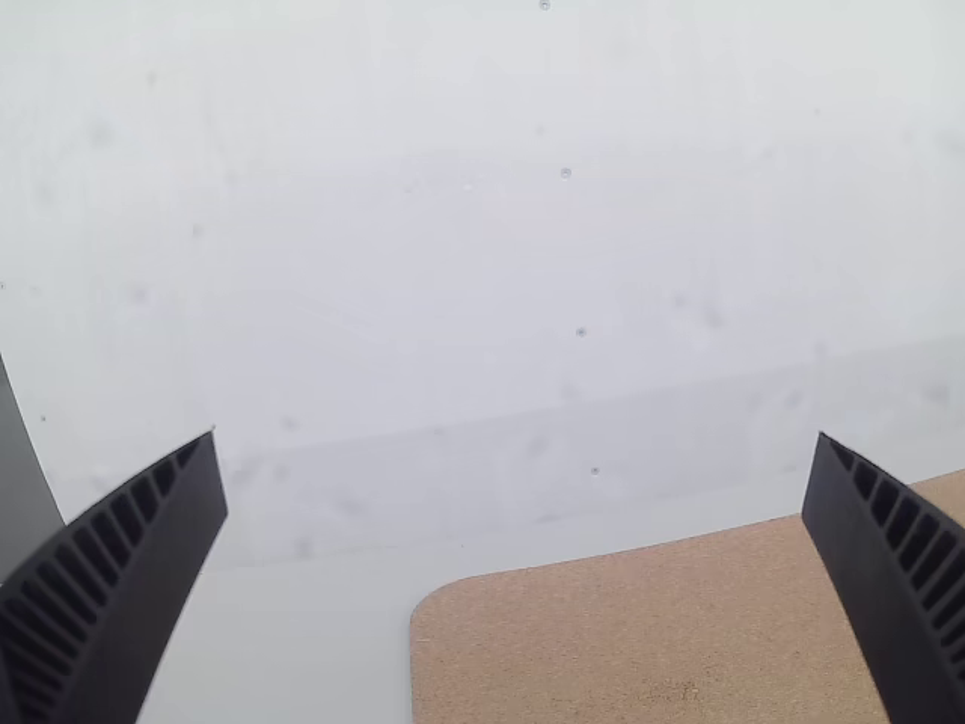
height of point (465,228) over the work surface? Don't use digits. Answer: Eleven centimetres.
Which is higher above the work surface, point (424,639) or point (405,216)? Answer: Point (405,216).
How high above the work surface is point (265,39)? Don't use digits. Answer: Thirty centimetres.
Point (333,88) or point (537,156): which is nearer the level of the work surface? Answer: Point (537,156).
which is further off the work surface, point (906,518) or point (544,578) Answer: Point (906,518).
